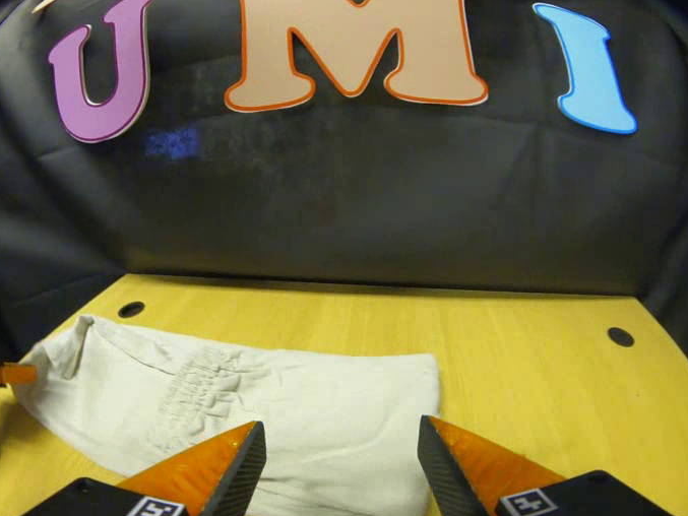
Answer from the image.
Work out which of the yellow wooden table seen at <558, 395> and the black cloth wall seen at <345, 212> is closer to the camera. Looks like the yellow wooden table.
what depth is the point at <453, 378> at The depth is 352 mm.
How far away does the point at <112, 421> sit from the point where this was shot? Somewhere near 264 mm.
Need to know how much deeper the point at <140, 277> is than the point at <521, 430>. My estimate is 350 mm.
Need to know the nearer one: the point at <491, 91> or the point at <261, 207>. Pretty sure it's the point at <491, 91>.
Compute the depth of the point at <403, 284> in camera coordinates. 539 mm from the camera.
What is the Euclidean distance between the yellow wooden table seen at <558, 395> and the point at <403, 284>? About 316 mm, straight-line.
